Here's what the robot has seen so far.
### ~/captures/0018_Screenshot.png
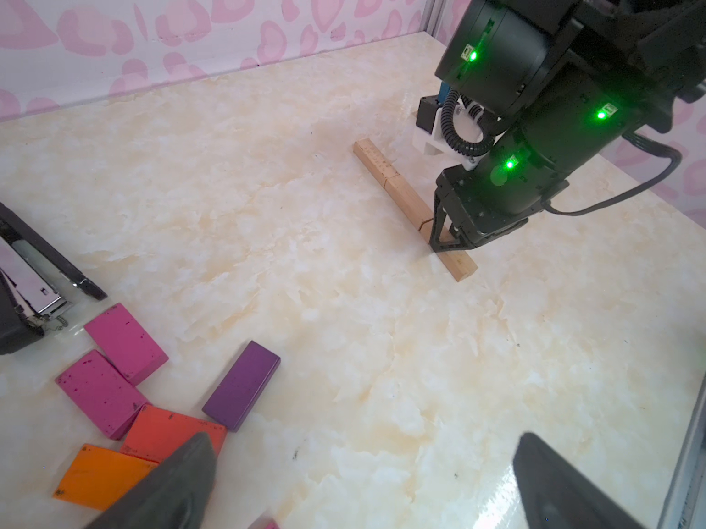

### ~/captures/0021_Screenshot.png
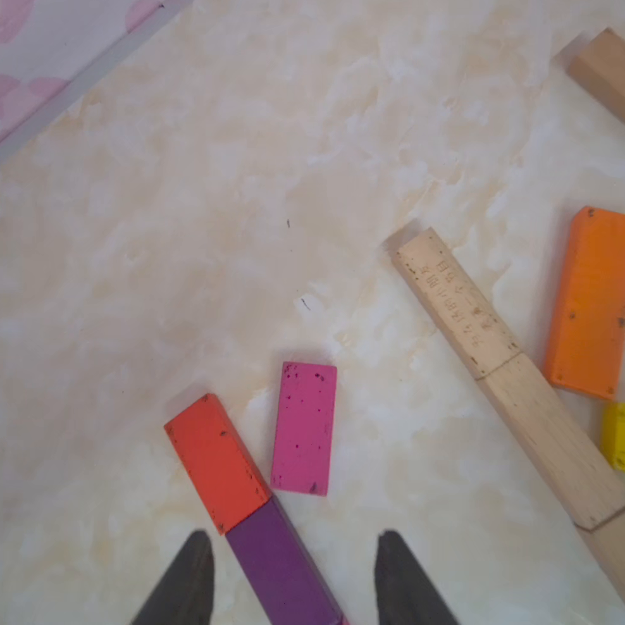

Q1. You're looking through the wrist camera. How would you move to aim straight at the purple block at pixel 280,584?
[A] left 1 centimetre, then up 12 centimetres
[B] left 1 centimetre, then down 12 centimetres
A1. B

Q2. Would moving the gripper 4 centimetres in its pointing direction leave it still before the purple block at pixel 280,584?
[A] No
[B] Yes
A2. B

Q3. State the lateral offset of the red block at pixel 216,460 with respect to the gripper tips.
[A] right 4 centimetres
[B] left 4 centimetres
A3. B

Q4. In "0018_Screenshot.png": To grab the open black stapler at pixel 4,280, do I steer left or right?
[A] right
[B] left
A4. B

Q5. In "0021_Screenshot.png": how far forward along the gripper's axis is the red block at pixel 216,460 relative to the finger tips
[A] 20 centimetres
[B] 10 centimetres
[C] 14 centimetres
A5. B

